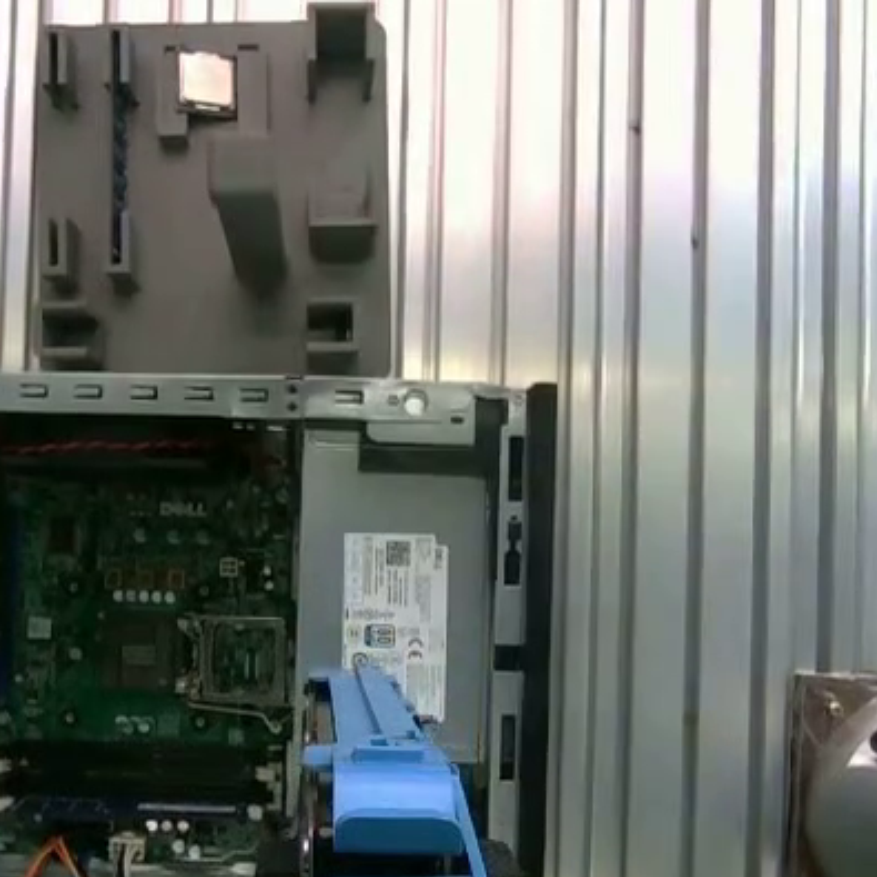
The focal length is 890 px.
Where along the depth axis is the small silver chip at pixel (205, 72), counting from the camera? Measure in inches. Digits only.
20.2
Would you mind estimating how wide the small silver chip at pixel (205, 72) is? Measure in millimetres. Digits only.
32
